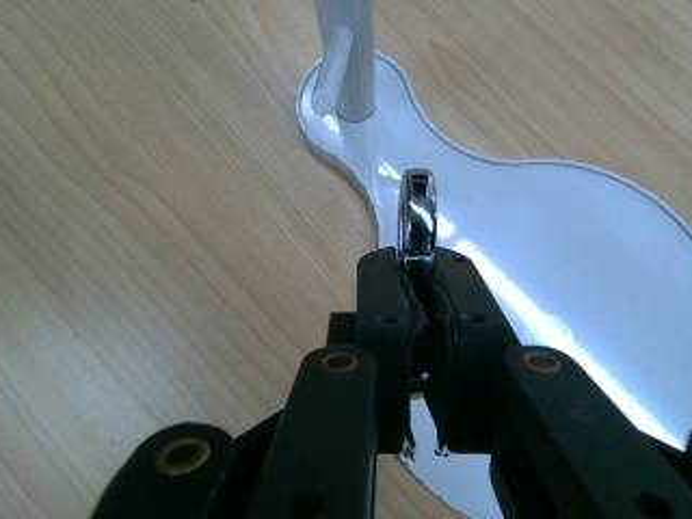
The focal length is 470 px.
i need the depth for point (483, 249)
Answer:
0.221 m
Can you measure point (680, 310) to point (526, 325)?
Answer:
0.072 m
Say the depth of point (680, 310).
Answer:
0.210 m
